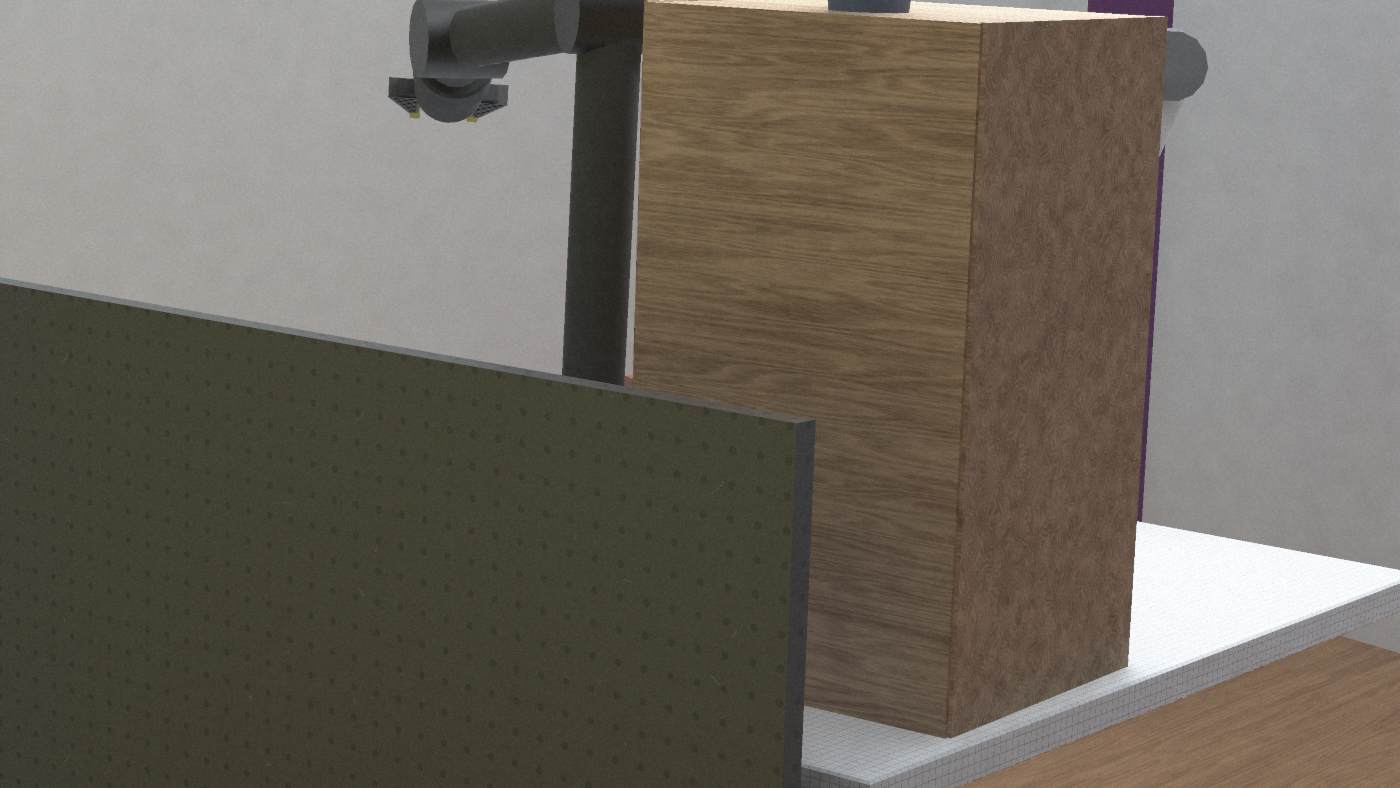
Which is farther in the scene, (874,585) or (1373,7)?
(1373,7)

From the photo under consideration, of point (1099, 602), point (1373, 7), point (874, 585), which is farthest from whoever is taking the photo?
point (1373, 7)

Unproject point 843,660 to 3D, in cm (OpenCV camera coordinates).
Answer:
(10.3, 19.2, 207.7)

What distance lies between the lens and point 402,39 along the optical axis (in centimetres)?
530.8

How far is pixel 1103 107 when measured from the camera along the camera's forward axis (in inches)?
82.33

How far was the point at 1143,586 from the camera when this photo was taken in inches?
98.47

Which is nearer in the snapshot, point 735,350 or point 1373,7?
point 735,350

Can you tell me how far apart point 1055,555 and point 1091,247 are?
0.227m

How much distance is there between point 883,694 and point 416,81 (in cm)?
79.6

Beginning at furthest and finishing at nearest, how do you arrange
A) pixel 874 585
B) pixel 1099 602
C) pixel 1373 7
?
pixel 1373 7
pixel 1099 602
pixel 874 585

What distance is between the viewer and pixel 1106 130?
82.65 inches

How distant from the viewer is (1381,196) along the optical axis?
552.3 centimetres

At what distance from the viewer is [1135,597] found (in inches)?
96.88

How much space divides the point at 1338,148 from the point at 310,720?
12.737ft

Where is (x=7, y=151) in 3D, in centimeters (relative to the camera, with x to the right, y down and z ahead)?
(-117.2, -41.0, 488.9)

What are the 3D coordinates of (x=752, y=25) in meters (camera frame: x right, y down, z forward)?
(0.037, -0.262, 2.057)

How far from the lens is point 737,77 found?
2071 mm

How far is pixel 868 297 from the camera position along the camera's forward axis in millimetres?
2026

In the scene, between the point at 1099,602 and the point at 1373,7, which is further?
the point at 1373,7

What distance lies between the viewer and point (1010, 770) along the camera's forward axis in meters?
4.745

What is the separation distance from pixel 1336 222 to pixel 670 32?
3736mm

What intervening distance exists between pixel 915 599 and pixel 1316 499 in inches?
150.91

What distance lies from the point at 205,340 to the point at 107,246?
9.797 feet
